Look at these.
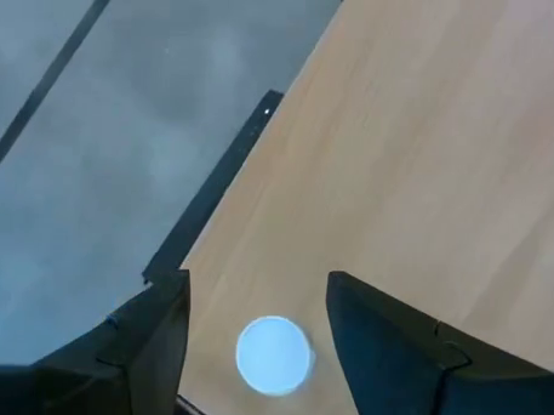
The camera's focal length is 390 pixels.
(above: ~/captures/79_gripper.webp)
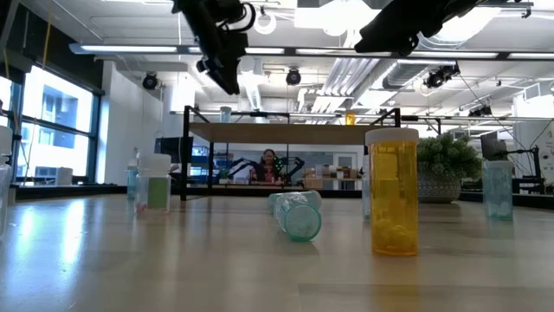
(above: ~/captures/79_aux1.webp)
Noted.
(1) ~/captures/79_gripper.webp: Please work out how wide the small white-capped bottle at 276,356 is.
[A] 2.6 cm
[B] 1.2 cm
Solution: A
